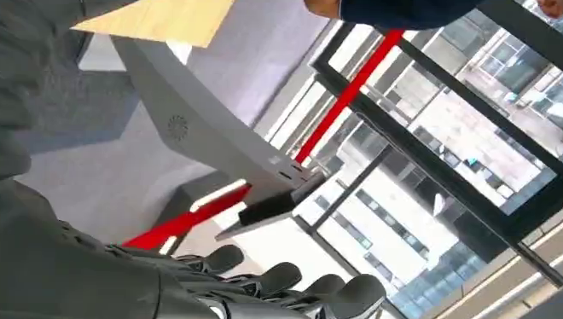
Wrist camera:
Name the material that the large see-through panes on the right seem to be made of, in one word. Glass
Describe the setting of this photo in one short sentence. It is an indoor space beside large windows that look out on buildings.
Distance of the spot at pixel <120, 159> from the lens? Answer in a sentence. The spot at pixel <120, 159> has a depth from the camera of 2.17 meters.
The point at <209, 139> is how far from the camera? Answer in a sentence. The point at <209, 139> has a depth from the camera of 1.24 meters.
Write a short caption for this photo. Tilted robot view beside tall windows
